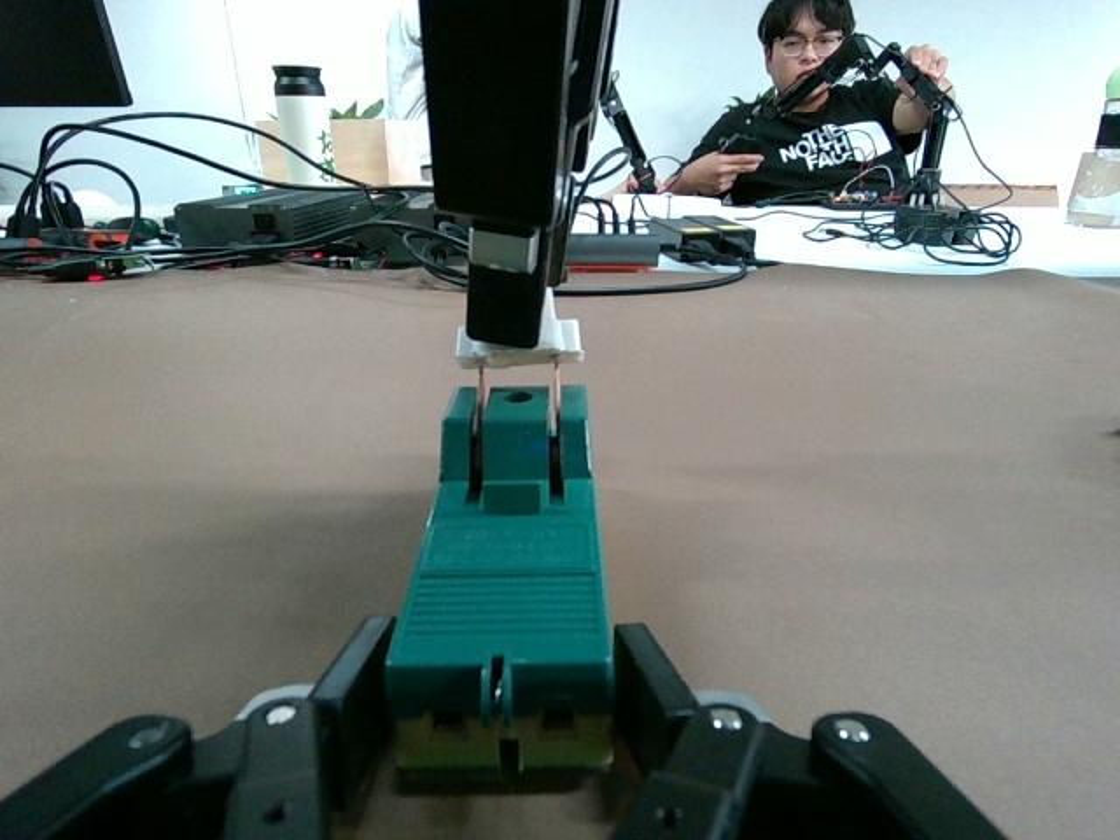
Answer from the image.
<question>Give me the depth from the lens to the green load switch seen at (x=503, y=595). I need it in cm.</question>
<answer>About 14.2 cm.</answer>
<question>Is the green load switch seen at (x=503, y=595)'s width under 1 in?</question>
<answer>No.</answer>
